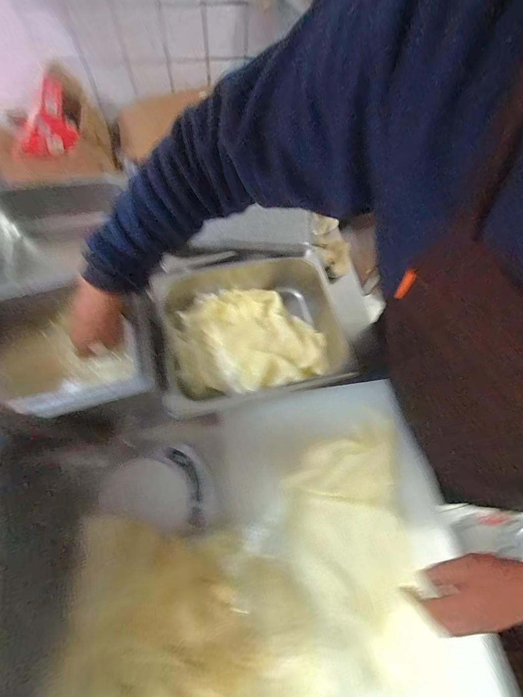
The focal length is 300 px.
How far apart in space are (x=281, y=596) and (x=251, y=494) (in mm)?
143

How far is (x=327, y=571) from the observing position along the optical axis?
1.537ft

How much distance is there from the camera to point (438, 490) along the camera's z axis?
0.53 metres

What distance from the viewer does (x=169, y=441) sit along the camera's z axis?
0.54 m

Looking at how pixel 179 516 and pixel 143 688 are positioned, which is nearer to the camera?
pixel 143 688

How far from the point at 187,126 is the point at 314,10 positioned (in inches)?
35.48

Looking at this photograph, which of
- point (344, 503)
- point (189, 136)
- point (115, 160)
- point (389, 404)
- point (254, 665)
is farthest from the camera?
point (115, 160)

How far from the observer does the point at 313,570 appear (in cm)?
46.4

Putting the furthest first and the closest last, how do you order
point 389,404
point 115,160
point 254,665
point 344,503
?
point 115,160 → point 389,404 → point 344,503 → point 254,665

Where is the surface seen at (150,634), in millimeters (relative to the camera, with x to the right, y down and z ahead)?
(-130, 335, 347)

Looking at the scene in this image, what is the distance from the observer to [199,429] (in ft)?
1.83

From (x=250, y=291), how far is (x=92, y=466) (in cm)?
42.7

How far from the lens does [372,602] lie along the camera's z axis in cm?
46.1

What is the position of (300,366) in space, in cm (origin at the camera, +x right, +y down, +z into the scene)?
(7.5, 3.5, 56.7)

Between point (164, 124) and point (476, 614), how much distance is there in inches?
66.09

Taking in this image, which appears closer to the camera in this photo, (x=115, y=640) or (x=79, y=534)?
(x=115, y=640)

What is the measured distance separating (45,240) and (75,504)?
618 mm

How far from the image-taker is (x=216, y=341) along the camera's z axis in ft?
1.80

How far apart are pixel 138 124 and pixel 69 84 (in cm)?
22.6

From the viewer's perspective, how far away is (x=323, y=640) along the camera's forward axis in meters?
0.43

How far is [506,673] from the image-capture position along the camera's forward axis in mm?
483

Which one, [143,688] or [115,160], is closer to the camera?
[143,688]

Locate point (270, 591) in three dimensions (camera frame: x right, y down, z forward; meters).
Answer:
(0.013, 0.358, 0.436)
